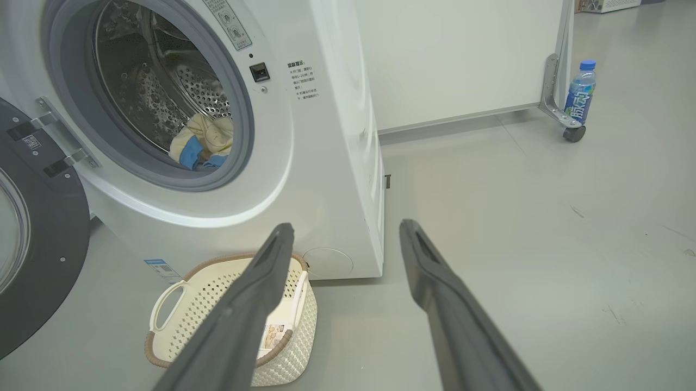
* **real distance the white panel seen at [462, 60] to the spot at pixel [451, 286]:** 1076 mm
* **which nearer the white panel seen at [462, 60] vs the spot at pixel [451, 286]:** The spot at pixel [451, 286]
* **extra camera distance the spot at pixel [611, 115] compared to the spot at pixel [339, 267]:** 352 mm
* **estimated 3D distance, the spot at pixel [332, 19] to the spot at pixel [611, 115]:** 1179 mm
